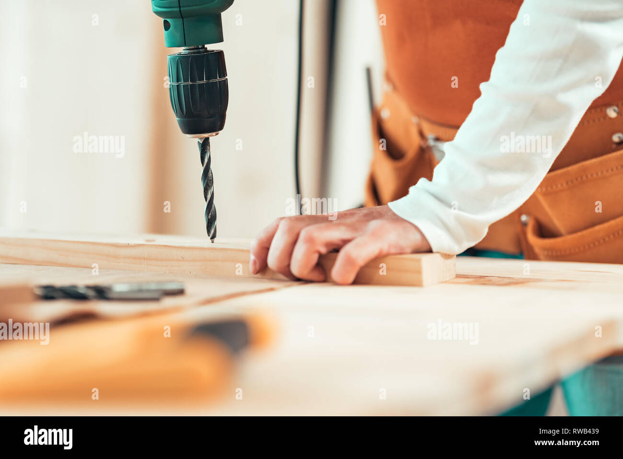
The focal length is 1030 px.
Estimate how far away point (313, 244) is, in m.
0.72
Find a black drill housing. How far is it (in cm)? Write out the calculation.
Position in the image: (199, 90)
Edge pixels: (195, 49), (203, 136)
Size in pixels = sqrt((203 - 195)^2 + (136 - 49)^2) = 87 px
Physical size ≈ 6.4 cm
Distance = focal length * physical size / size in pixels = 1030 * 6.4 / 87 = 75.8 cm
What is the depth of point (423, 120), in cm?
98.4
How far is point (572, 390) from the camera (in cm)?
64.3
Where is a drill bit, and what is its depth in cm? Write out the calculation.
Position in the image: (208, 187)
Edge pixels: (204, 137), (213, 242)
Size in pixels = sqrt((213 - 204)^2 + (242 - 137)^2) = 105 px
Physical size ≈ 8.1 cm
Distance = focal length * physical size / size in pixels = 1030 * 8.1 / 105 = 79.5 cm
